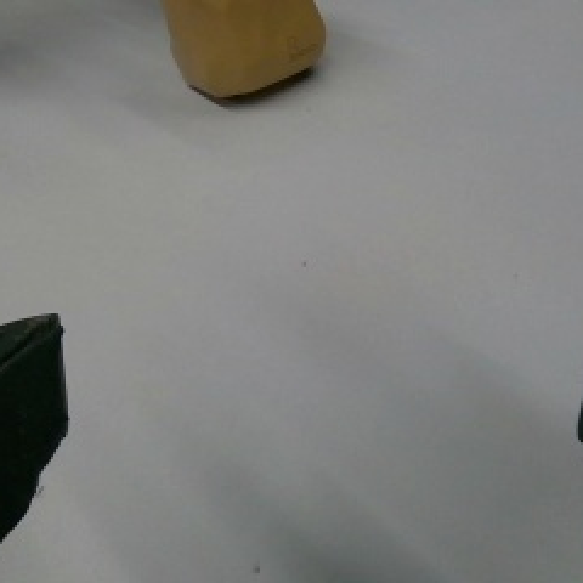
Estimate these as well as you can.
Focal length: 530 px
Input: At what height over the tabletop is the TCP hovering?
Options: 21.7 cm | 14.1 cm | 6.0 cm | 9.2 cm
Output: 6.0 cm
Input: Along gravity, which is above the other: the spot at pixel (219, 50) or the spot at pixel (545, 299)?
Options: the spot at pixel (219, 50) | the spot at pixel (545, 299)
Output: the spot at pixel (219, 50)
